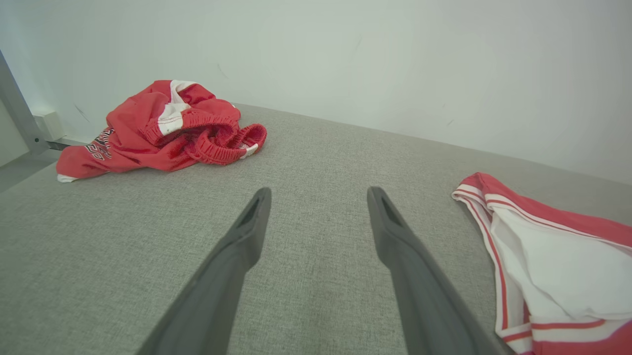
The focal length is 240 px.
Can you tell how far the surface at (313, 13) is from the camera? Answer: 50.1 cm
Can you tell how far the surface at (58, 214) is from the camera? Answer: 19.8 cm
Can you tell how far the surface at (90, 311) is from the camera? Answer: 14.5 cm
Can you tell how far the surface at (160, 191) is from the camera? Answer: 23.0 cm
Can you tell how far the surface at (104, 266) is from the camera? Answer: 16.9 cm
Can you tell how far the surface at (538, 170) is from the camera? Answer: 38.5 cm
